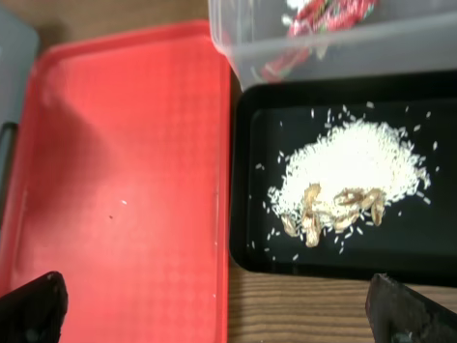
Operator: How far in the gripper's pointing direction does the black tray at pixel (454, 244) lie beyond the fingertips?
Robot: 15.5 centimetres
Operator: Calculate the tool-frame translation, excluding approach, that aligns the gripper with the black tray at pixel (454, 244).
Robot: right: 21.1 centimetres, then down: 10.2 centimetres
